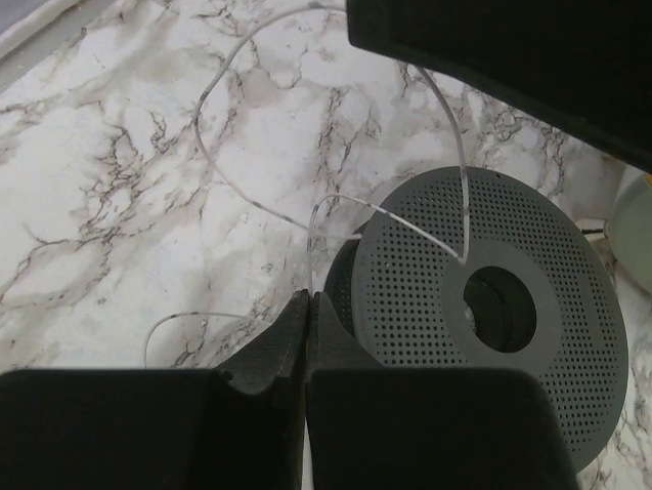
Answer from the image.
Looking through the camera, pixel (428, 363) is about 221 mm away.
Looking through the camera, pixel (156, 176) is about 284 mm away.
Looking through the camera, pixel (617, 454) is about 314 mm away.
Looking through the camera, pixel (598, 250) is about 385 mm away.
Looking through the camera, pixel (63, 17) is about 309 mm away.
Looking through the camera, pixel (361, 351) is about 89 mm away.
